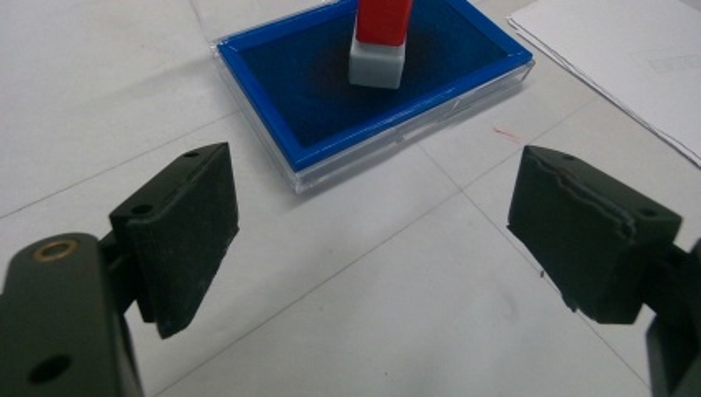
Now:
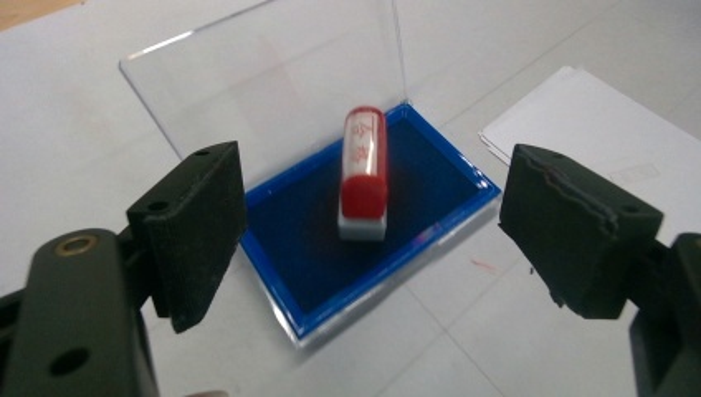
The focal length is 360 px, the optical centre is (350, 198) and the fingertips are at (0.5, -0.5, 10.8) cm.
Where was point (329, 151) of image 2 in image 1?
[345, 4]
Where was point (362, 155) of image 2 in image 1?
out of view
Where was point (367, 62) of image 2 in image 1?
out of view
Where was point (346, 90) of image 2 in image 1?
out of view
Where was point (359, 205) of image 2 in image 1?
[376, 30]
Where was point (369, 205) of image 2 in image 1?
[387, 30]
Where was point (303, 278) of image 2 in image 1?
[305, 114]
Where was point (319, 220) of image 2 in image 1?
[328, 65]
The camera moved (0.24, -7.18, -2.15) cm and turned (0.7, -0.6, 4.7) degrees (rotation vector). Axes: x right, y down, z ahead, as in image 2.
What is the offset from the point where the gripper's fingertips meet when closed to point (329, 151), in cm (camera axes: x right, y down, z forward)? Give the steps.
Match in image 1: (345, 4)
Lens distortion: small
Without the rotation = (345, 4) rotated by (-0.7, 0.6, -4.7) degrees = (333, 11)
Disparity in y = 11 - 151 = -140 px
Pixels from centre = 11 - 198 = -187 px
Depth = (focal length * move down - pixels from centre * move ahead) / disparity = (360 * (-7.18) - (-187) * (-2.15)) / (-140) = (-2584.8 - 402.05) / (-140) = -2986.85 / (-140) = 21.3 cm
Right of the camera = (x - centre x) * depth / focal length = (329 - 350) * 21.3 / 360 = -1.2 cm
Down from the camera = (y - centre y) * depth / focal length = (151 - 198) * 21.3 / 360 = -2.8 cm
From the fingertips = (right, down, depth) - fingertips = (-1.2, -2.8, 21.3) - (0.5, -0.5, 10.8) = (-1.7, -2.3, 10.5) cm
Would closing now pinch that exact spot? no
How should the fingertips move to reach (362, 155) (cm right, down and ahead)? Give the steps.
Match in image 1: out of view, so can't triangulate
Depth by eye ≈ 15.9 cm
Right of the camera = (x - centre x) * depth / focal length = (362 - 350) * 15.9 / 360 = 0.5 cm
Down from the camera = (y - centre y) * depth / focal length = (155 - 198) * 15.9 / 360 = -1.9 cm
From the fingertips = (right, down, depth) - fingertips = (0.5, -1.9, 15.9) - (0.5, -0.5, 10.8) = (0.0, -1.4, 5.1) cm
Would closing now pinch that exact spot? no
